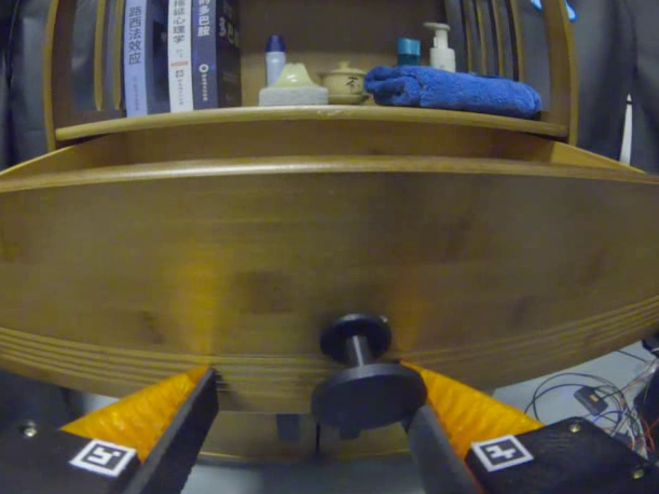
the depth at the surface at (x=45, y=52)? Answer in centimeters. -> The surface at (x=45, y=52) sits about 20.7 cm away.
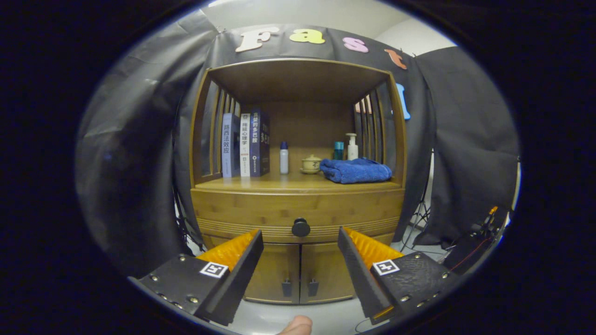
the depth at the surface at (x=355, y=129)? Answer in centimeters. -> The surface at (x=355, y=129) sits about 63.6 cm away.
